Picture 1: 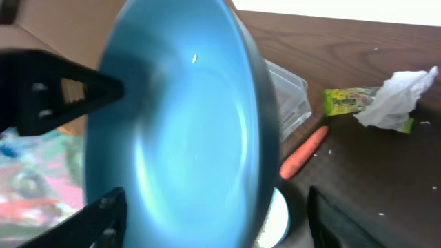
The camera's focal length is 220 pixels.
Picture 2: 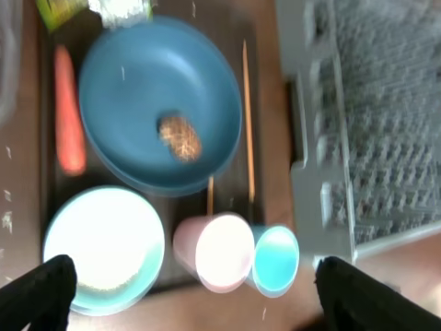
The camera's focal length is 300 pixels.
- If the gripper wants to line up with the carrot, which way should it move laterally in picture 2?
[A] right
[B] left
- [B] left
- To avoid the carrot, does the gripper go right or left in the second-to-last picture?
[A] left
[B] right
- [A] left
